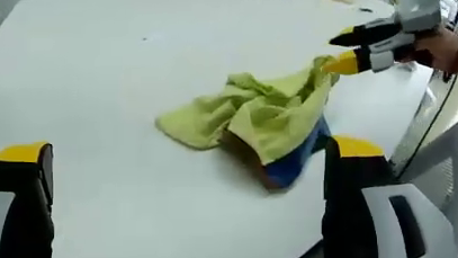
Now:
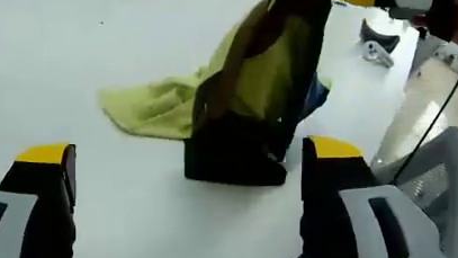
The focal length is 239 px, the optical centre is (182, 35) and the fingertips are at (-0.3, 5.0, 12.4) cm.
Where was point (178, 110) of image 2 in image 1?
[230, 120]
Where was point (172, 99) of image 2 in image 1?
[228, 111]
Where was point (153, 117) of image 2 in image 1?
[210, 129]
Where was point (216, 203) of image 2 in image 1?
[250, 202]
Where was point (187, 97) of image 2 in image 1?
[238, 107]
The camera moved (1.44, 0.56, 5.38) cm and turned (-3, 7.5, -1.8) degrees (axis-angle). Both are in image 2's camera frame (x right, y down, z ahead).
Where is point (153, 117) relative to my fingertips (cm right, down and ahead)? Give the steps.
Match in image 1: (210, 129)
Lens distortion: too large to triangulate
Depth by eye ~ 31.9 cm
Right of the camera ~ -4.1 cm
Down from the camera ~ 11.5 cm
From the fingertips = (right, down, depth) - fingertips = (-4.1, 11.5, 31.9) - (-0.3, 5.0, 12.4) = (-3.8, 6.5, 19.5) cm
Between the fingers? no
